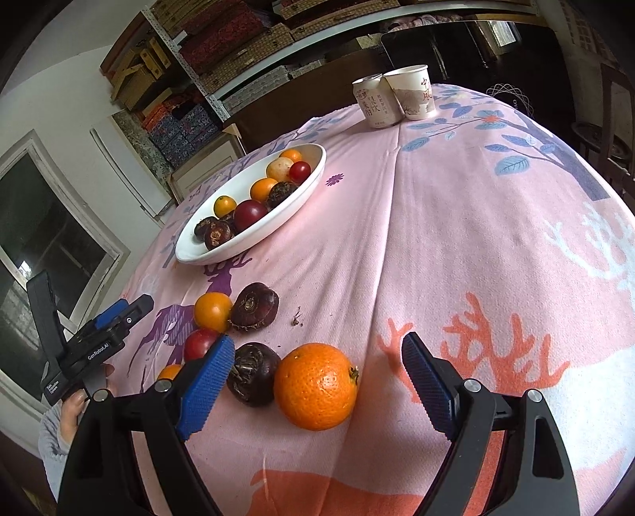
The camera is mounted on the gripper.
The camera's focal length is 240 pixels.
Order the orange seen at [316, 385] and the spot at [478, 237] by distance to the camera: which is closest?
From the camera's viewpoint, the closer of the orange seen at [316, 385] and the spot at [478, 237] is the orange seen at [316, 385].
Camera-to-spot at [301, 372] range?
From the viewpoint of this photo, the spot at [301, 372] is 10.4 cm away.
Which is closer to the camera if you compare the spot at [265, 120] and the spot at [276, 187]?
Of the spot at [276, 187] and the spot at [265, 120], the one nearer the lens is the spot at [276, 187].
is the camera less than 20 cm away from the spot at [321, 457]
Yep
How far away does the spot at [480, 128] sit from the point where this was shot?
The distance between the lens and the spot at [480, 128] is 20.5 cm.
